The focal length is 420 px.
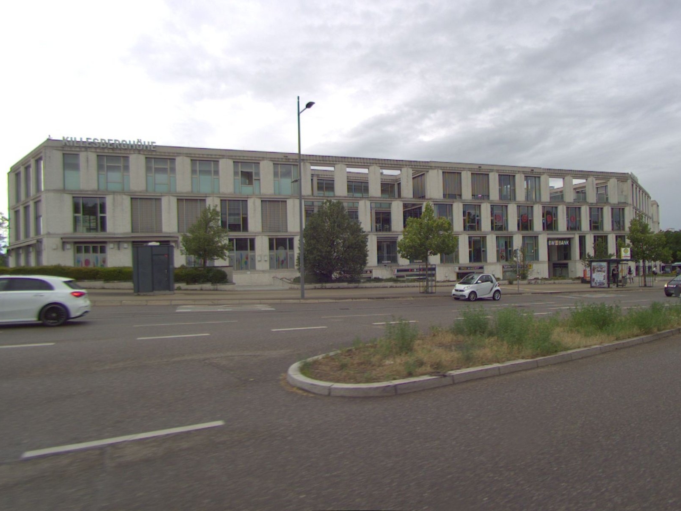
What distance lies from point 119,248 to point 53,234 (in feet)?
18.3

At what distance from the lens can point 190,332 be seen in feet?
31.8

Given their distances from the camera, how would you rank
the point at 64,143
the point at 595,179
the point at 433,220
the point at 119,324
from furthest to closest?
the point at 595,179
the point at 64,143
the point at 433,220
the point at 119,324

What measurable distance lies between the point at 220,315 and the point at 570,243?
5795cm

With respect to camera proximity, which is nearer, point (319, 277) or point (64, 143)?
point (319, 277)

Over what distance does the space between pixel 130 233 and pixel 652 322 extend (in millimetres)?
43137

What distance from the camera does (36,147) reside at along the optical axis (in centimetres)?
4190

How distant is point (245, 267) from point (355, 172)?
21.3 m

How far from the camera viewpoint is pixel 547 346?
22.0 feet

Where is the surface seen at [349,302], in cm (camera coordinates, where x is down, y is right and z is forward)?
(215, 45, 1975)

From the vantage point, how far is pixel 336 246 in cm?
3242

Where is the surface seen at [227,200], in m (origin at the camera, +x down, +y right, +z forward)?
(-5.64, -12.05, 45.60)

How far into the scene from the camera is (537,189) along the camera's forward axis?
2243 inches

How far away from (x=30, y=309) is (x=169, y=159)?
1401 inches

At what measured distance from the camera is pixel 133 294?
2170 cm

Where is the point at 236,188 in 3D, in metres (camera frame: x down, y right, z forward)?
(-6.89, -11.09, 45.77)

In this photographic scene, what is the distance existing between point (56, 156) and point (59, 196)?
365cm

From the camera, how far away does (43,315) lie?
40.4ft

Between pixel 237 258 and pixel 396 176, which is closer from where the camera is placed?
pixel 237 258

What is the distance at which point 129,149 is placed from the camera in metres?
42.7

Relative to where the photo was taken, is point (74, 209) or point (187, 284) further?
point (74, 209)

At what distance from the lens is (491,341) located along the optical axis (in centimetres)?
725

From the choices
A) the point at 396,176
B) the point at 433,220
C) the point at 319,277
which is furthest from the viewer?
the point at 396,176
